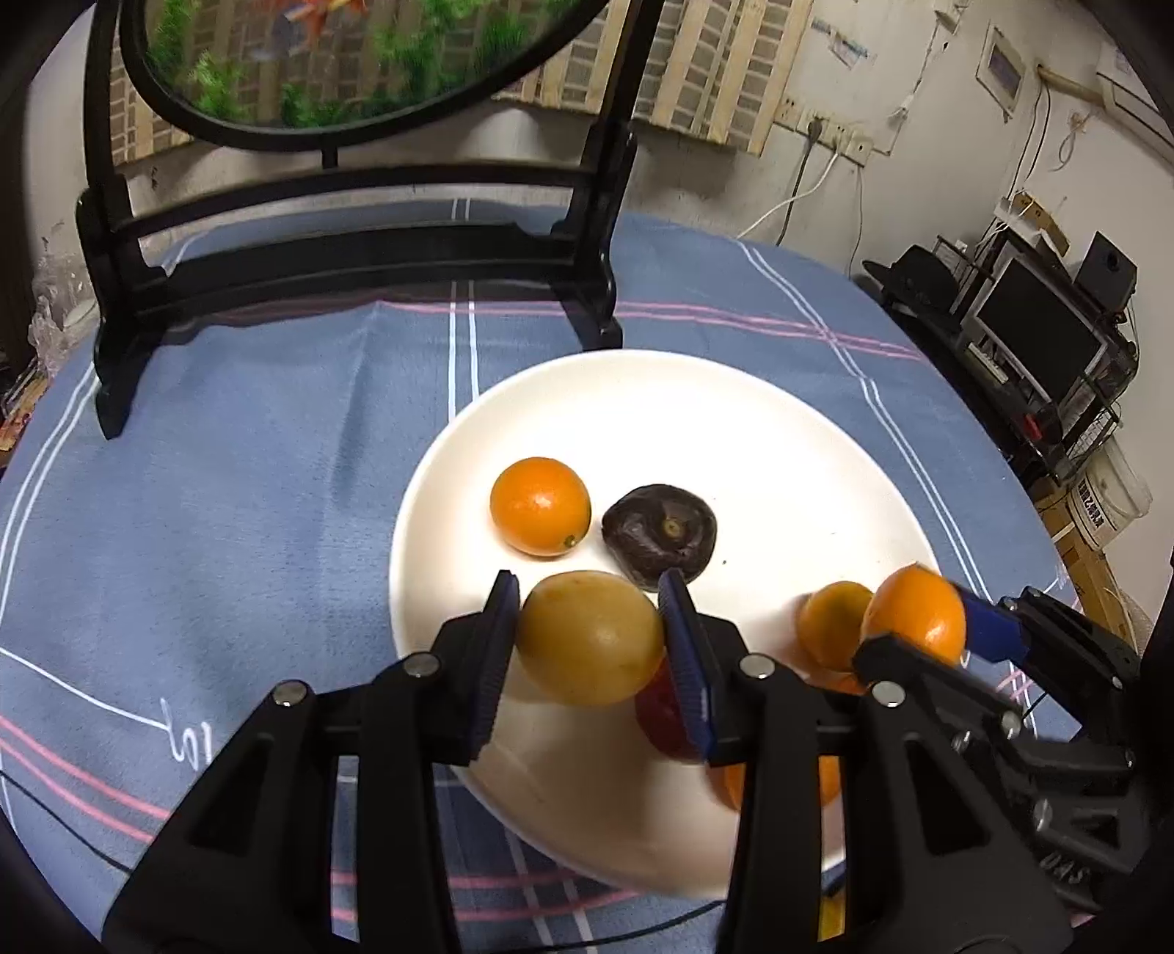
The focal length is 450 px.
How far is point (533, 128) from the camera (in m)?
0.688
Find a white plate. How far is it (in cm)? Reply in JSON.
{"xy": [771, 440], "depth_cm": 23.9}
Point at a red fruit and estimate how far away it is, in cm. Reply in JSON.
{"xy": [661, 723], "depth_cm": 11.8}
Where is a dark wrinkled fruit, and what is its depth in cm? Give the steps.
Location: (661, 536)
Opposite edges: (634, 488), (691, 581)
Size in pixels = sqrt((691 - 634)**2 + (581 - 488)**2) = 109 px
Real size ~ 4.4 cm
Distance = focal length * real size / size in pixels = 450 * 4.4 / 109 = 18.2 cm
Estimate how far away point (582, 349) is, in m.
0.285
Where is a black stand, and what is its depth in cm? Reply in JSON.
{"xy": [353, 249], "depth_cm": 23.0}
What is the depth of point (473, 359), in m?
0.260
